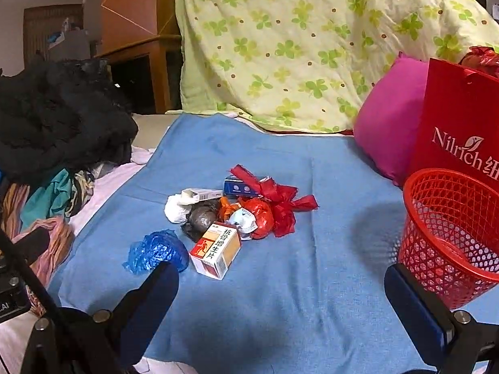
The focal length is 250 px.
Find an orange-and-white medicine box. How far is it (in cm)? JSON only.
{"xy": [215, 249], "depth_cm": 35.0}
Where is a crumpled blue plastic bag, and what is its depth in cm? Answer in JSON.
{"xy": [156, 252], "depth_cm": 32.9}
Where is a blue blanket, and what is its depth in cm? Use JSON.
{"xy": [316, 309], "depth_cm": 31.1}
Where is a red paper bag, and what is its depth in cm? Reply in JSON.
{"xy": [489, 144], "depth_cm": 30.8}
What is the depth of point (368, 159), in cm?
72.8
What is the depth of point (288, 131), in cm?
98.1
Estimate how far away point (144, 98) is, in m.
1.050
